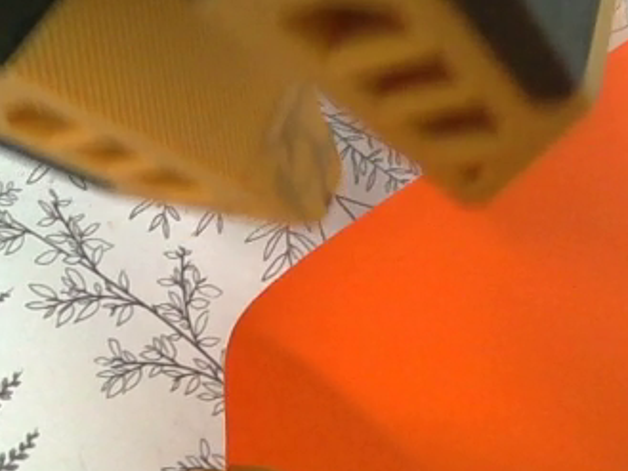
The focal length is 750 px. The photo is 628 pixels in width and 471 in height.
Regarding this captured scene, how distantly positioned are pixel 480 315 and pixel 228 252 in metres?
0.055

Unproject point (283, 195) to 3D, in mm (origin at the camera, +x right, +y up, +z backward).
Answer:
(-5, 6, -120)

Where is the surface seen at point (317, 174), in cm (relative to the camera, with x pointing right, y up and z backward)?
(0.0, 1.0, -12.8)

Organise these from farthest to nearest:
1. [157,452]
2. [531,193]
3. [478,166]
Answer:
[531,193] → [157,452] → [478,166]

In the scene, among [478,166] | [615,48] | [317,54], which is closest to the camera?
[317,54]

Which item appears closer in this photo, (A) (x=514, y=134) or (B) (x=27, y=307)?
(A) (x=514, y=134)

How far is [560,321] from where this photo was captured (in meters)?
0.165

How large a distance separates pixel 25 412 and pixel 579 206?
0.127 m

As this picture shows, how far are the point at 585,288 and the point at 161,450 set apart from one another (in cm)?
9.6

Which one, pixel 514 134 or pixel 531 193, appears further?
pixel 531 193

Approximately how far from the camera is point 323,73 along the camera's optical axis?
7.4 centimetres

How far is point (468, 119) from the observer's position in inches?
3.23

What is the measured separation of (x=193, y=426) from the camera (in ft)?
0.492

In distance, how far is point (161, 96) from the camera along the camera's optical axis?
10.0 centimetres

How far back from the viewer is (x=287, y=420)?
151 mm

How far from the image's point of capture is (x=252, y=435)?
150 millimetres

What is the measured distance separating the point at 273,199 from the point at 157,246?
0.055 m

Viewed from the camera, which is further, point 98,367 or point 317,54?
point 98,367

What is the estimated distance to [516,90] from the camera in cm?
7.3

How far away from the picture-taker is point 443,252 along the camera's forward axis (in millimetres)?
167

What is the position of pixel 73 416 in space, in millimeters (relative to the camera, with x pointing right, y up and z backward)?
(-48, -37, -147)

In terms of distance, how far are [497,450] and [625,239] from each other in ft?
0.183
